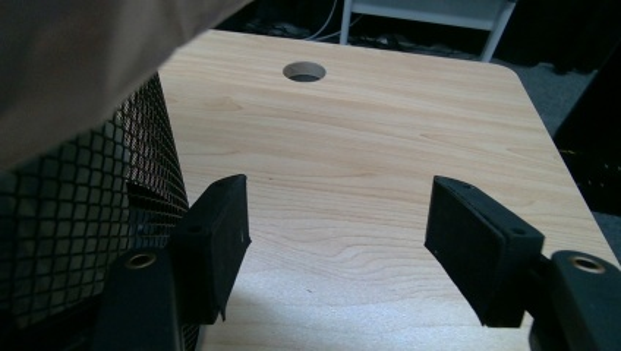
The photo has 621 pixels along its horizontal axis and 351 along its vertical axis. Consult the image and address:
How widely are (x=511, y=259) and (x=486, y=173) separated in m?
0.22

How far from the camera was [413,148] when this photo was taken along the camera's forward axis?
27.8 cm

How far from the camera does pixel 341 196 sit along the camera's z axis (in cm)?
23.6

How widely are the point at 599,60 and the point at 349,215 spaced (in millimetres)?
2201

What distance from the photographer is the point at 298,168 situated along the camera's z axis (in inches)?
10.02

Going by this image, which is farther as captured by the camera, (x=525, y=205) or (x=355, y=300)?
(x=525, y=205)

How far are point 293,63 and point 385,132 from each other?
0.514 feet

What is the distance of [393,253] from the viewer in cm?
20.4

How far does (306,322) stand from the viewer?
0.17 metres

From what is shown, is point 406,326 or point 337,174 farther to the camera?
point 337,174

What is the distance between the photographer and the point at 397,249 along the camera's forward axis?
8.12 inches

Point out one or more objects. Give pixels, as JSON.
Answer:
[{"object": "mesh", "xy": [79, 205]}]

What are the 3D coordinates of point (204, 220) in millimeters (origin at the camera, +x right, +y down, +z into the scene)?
(-24, 10, 73)

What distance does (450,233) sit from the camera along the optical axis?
8.7 centimetres

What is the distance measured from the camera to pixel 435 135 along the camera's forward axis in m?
0.29

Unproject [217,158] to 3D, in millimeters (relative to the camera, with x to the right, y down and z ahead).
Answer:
(-75, -13, 259)

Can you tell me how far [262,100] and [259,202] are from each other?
0.439 feet

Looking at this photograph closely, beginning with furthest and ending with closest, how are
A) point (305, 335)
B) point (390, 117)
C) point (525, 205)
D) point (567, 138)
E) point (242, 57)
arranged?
point (567, 138), point (242, 57), point (390, 117), point (525, 205), point (305, 335)
